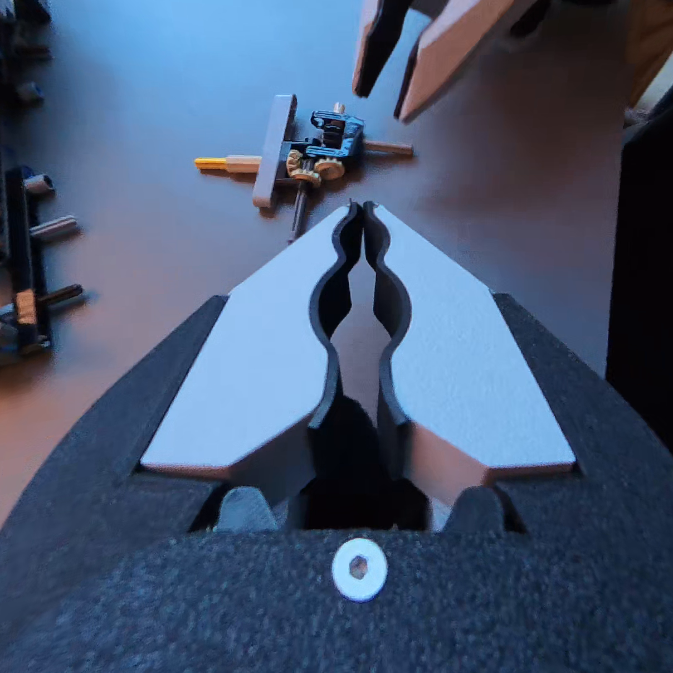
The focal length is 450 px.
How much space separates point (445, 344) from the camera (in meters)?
0.085

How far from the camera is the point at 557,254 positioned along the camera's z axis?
168 mm

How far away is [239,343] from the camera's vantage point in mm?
87

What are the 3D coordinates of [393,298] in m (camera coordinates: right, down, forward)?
(0.013, -0.009, 0.102)

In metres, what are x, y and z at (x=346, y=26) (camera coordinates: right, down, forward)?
(0.005, -0.158, 0.205)

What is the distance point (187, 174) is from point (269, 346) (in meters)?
0.141

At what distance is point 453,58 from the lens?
0.135 metres

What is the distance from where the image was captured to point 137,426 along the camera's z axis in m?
0.075

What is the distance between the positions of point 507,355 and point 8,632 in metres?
0.076

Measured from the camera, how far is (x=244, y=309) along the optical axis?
0.095m

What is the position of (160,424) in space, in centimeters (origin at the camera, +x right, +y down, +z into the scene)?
(-2.7, 1.3, 7.5)

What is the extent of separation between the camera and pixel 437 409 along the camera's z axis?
75mm

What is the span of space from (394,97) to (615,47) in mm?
111

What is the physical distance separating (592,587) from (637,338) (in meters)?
0.145

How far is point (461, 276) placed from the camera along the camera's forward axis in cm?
10.0

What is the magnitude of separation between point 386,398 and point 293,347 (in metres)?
0.020

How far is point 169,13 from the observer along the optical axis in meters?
0.219
